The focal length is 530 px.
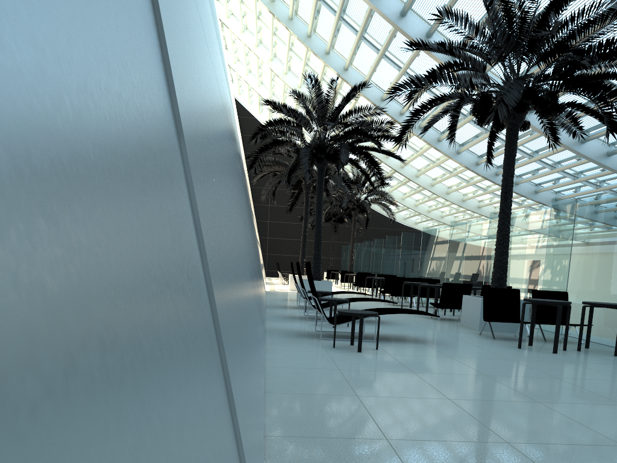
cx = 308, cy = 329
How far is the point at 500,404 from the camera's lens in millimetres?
4553

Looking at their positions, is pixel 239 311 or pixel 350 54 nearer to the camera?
pixel 239 311

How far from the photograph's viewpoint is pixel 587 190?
66.5 feet

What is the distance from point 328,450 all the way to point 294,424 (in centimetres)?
52

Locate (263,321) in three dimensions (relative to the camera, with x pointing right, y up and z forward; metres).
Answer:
(-0.73, 0.13, 8.52)

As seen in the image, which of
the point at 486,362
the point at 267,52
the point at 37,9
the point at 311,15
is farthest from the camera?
the point at 267,52

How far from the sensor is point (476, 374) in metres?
5.83

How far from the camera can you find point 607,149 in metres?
16.3

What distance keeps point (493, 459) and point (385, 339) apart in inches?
206

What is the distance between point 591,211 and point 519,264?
2774mm

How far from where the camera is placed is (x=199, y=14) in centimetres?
466

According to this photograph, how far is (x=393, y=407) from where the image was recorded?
4.25 metres

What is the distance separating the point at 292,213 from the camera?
132ft

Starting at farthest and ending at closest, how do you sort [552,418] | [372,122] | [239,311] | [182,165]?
1. [372,122]
2. [552,418]
3. [239,311]
4. [182,165]

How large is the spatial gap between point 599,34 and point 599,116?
2.00 m

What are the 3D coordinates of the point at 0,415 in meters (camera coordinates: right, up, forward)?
(-0.24, -0.07, 0.40)

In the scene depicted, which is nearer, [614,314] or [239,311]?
[239,311]

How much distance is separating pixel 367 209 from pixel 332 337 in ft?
71.8

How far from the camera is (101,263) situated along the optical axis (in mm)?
715

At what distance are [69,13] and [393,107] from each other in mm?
22818

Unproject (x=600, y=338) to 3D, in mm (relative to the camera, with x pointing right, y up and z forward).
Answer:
(5187, -163, 9334)

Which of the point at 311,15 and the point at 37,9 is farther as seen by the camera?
the point at 311,15

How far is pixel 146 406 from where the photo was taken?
82 cm
